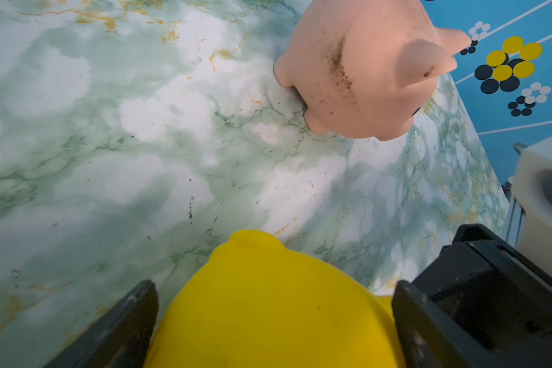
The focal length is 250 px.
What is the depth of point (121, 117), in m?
0.13
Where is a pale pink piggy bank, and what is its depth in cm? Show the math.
Position in the image: (364, 61)
Endpoints: (303, 15), (422, 105)
Span in the image = √((422 - 303)² + (105 - 15)²) = 149 px
True span ≈ 10.0 cm
Depth = focal length · true span / span in the image = 250 · 10.0 / 149 = 16.8 cm
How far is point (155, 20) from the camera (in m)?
0.16
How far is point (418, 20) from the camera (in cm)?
14.7
